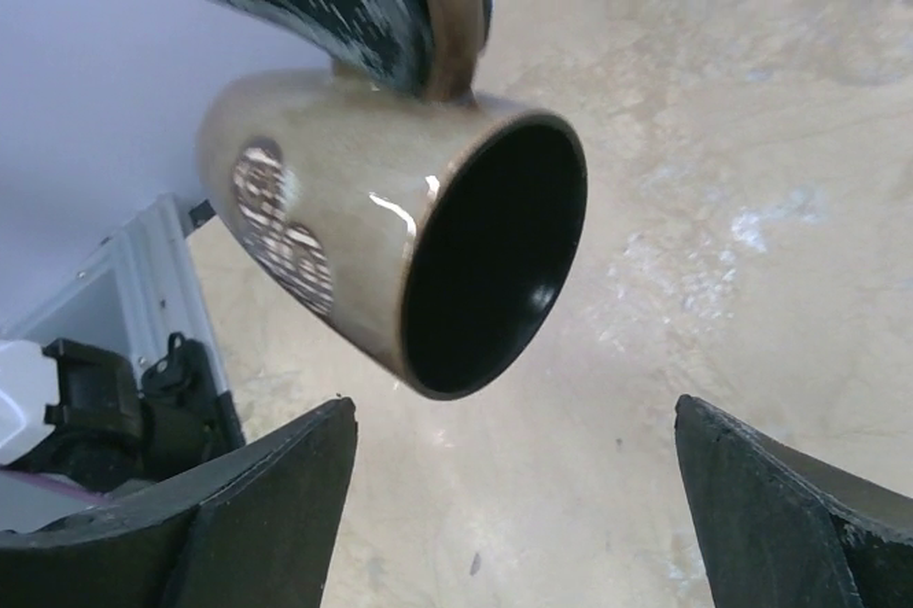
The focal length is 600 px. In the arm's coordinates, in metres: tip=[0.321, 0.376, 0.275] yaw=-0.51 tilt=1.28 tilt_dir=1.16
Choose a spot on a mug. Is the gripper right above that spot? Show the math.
Mug: pixel (379, 234)
Going straight down, the gripper lands at: (650, 547)
Gap right in the picture: about -0.002 m
Gap up in the picture: about 0.022 m
Picture right, in the arm's axes = (cos(yaw), sin(yaw)) = (cos(-0.51), sin(-0.51)) = (0.873, -0.488)
Picture up, in the arm's axes = (-sin(yaw), cos(yaw)) = (0.488, 0.873)
Move = gap right * picture right + gap up * picture up = -0.002 * (0.873, -0.488) + 0.022 * (0.488, 0.873) = (0.009, 0.020) m
Target = tip + move = (0.321, 0.376) + (0.009, 0.020) = (0.330, 0.396) m
Distance to move = sqrt(0.009^2 + 0.020^2) = 0.022 m
Lined up (within 0.02 m)? 0.022 >= 0.02, so no
